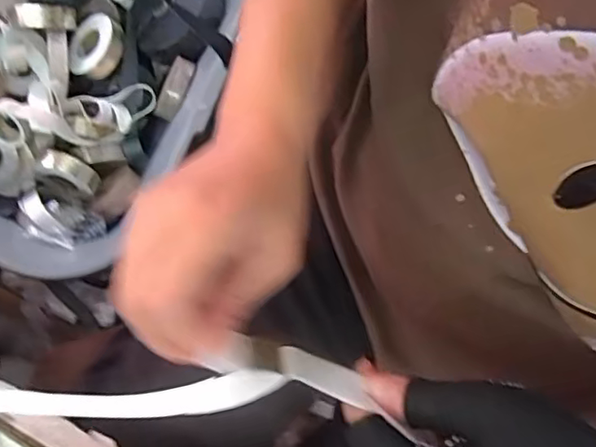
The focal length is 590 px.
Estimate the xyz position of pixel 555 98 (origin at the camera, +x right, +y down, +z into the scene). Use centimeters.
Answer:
(9.4, -4.6, 22.9)

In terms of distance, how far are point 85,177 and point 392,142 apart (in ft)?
1.59

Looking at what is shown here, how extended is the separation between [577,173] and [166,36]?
0.59 m

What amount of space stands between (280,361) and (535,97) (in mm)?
157

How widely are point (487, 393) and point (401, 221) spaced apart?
0.439ft

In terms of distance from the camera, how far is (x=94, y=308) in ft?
3.41

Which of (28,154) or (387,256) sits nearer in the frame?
(387,256)

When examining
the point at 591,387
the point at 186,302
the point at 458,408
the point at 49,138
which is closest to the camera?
the point at 186,302

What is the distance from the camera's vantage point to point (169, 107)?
0.74 m

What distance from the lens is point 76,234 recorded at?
0.70 meters

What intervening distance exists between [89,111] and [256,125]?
0.50 m

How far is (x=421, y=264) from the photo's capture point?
0.39m

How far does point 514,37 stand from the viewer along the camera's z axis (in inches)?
9.03

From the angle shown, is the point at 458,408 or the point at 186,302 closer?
the point at 186,302

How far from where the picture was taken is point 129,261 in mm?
251

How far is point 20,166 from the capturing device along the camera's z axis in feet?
2.31

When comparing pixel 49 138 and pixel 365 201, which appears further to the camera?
pixel 49 138

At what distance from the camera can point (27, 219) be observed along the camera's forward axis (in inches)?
27.32

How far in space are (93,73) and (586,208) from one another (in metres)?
0.62

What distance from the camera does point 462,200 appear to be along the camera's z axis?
348 millimetres

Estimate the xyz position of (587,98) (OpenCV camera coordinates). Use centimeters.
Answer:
(10.2, -4.4, 22.3)

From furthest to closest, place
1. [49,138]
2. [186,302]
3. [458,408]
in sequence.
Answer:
[49,138] > [458,408] > [186,302]

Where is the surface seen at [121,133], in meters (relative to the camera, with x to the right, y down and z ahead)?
(-0.224, -0.114, 0.727)
